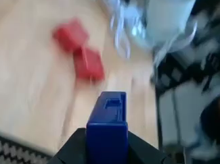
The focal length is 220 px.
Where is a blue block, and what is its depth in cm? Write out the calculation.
Location: (107, 146)
Opposite edges: (85, 147), (128, 147)
Size in the image = 128 - 85 = 43 px
Real size ~ 1.6 cm
Depth = focal length * real size / size in the image = 220 * 1.6 / 43 = 8.2 cm
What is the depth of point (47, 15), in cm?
38.9
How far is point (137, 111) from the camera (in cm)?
45.6
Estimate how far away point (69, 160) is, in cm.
7.2
